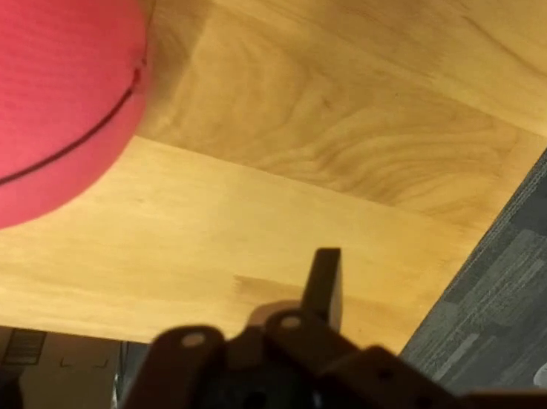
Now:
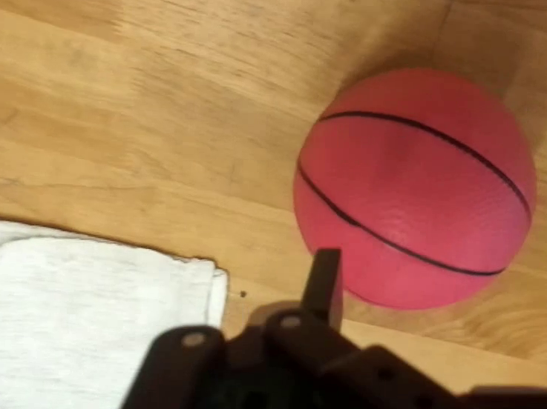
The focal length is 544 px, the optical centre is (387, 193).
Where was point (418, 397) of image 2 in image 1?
on the gripper
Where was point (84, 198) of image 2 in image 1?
out of view
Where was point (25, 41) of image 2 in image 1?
out of view
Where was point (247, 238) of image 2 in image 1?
out of view
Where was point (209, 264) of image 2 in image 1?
out of view
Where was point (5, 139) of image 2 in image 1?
out of view
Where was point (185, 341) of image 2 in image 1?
on the gripper
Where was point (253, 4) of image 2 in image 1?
out of view
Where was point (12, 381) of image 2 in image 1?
out of view
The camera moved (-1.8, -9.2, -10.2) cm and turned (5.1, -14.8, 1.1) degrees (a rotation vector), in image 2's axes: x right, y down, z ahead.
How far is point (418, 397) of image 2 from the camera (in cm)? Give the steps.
Match in image 1: it moves with the camera, so can't triangulate
Depth by eye ≈ 8.6 cm
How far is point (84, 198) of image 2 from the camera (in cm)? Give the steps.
Match in image 1: out of view, so can't triangulate
Depth by eye ≈ 33.9 cm
